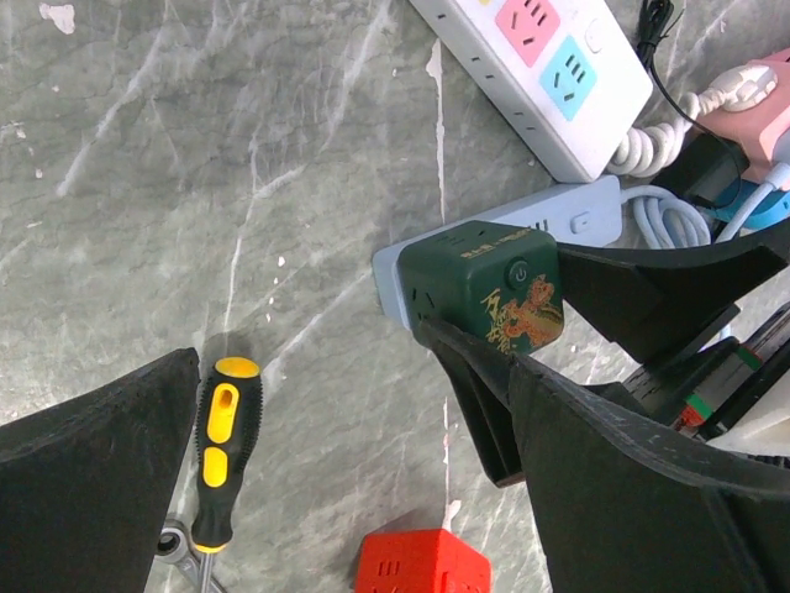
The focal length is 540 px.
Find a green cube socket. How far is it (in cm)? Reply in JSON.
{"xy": [478, 271], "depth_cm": 22.6}
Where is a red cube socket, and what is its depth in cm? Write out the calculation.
Position in the image: (412, 561)
Edge pixels: (359, 560), (488, 560)
Apparent size = 488 - 359 = 129 px
True size ≈ 8.0 cm
Depth = focal length × true size / apparent size = 540 × 8.0 / 129 = 33.5 cm
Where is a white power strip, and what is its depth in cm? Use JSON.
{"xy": [543, 52], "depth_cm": 28.5}
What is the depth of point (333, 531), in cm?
32.9
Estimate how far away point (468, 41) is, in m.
0.271
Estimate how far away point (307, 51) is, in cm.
25.7
